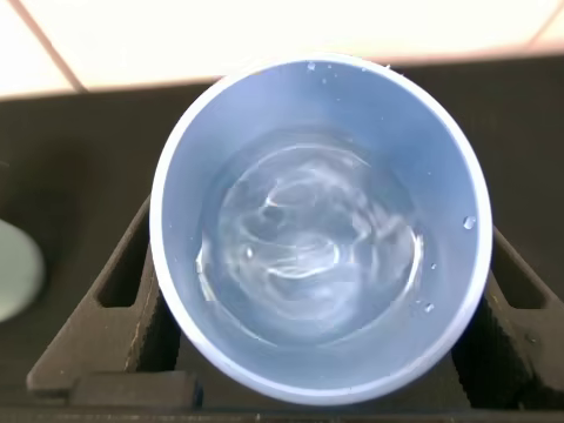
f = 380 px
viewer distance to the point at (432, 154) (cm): 9
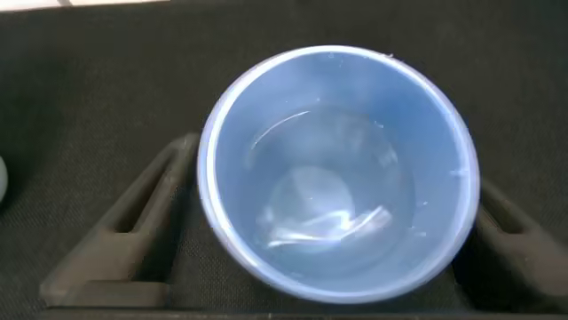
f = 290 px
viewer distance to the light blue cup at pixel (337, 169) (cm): 11
